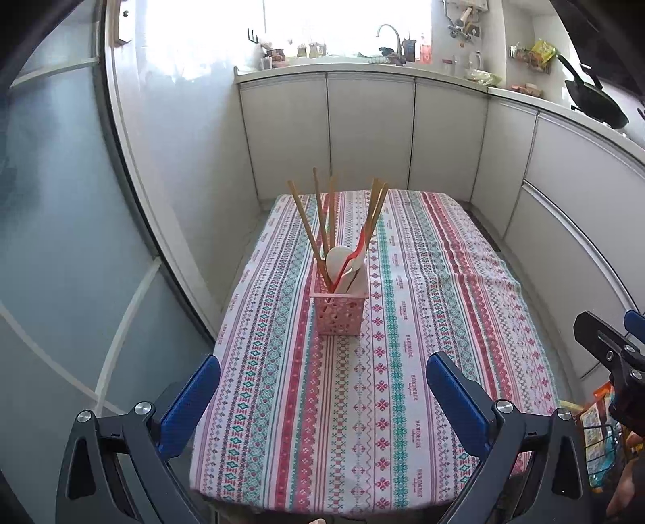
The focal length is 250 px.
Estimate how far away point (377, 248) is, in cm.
55.7
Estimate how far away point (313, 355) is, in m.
0.371
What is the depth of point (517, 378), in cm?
30.2
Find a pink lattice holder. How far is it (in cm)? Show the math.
Position in the image: (337, 313)
Edges: (310, 296), (364, 302)
Apparent size = sqrt((364 - 310)**2 + (302 - 296)**2) = 54 px
True size ~ 7.3 cm
Distance from the camera = focal length * true size / apparent size = 250 * 7.3 / 54 = 33.8 cm
